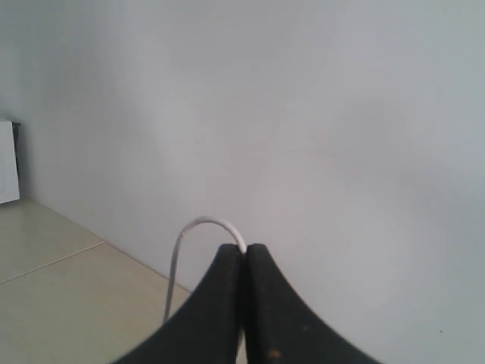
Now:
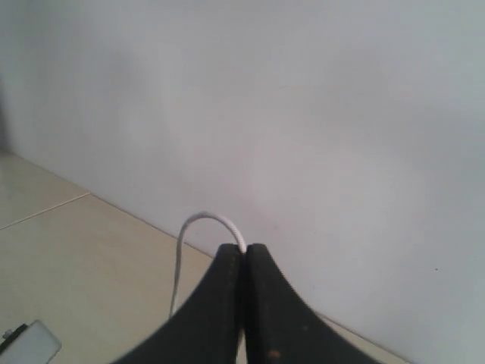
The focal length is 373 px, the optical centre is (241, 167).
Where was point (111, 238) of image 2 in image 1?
[123, 288]
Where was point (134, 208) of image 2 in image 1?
[146, 259]
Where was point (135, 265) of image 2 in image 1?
[145, 316]
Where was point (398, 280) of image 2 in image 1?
[403, 340]
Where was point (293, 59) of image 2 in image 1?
[300, 127]
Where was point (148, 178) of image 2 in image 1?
[161, 230]
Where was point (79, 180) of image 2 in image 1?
[95, 229]
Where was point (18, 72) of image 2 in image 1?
[46, 126]
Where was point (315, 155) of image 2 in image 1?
[321, 215]
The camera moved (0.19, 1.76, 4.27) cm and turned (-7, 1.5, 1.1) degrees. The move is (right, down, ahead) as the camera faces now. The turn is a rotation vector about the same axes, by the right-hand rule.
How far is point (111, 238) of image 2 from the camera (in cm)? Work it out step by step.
In image 1: (123, 288)
Lens distortion: small
With the camera's turn undone = (123, 288) rotated by (7, -1.5, -1.1) degrees = (118, 242)
Shift in x = 118 − 111 = 7 px, too small to triangulate
Depth ≈ 82.1 cm
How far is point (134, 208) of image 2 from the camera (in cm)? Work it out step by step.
In image 1: (146, 259)
Lens distortion: small
With the camera's turn undone = (146, 259) rotated by (7, -1.5, -1.1) degrees = (139, 214)
Shift in y = 214 − 208 = 6 px, too small to triangulate
Depth ≈ 88.6 cm
